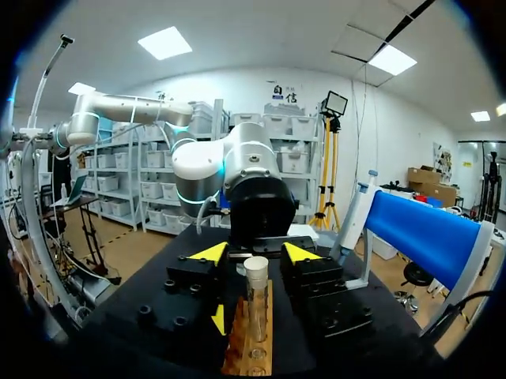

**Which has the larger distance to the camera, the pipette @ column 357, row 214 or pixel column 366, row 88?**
pixel column 366, row 88

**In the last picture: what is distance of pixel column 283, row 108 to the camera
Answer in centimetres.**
221 cm

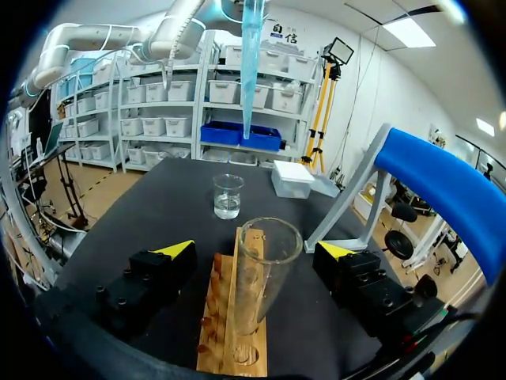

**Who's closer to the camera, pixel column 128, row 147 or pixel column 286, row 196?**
pixel column 286, row 196

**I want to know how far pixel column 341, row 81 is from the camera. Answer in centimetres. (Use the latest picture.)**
181 cm

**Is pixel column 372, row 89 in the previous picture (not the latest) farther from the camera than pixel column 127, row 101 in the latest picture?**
yes

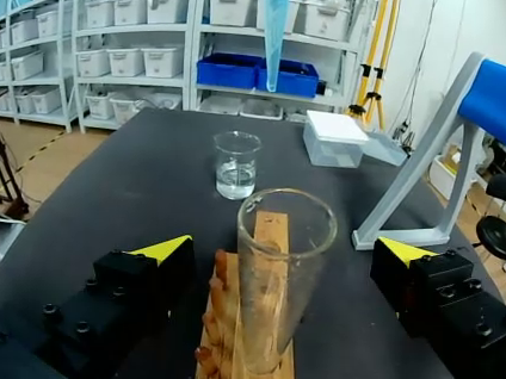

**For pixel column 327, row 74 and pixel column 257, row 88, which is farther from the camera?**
pixel column 327, row 74

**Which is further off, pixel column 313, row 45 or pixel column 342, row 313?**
pixel column 313, row 45

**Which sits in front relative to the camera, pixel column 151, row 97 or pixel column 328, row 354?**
pixel column 328, row 354

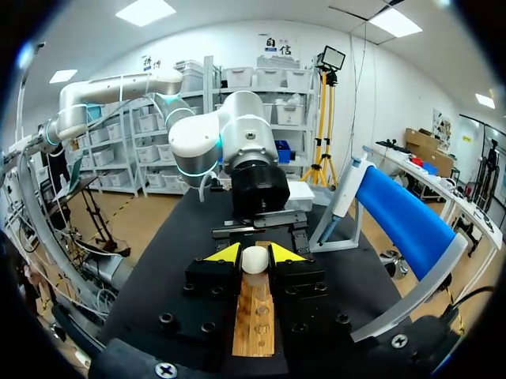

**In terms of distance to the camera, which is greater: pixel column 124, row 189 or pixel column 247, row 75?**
pixel column 124, row 189

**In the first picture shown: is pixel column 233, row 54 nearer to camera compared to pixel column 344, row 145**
yes

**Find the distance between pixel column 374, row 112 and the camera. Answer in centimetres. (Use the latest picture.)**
202 cm

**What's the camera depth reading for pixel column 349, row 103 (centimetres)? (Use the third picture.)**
167 cm

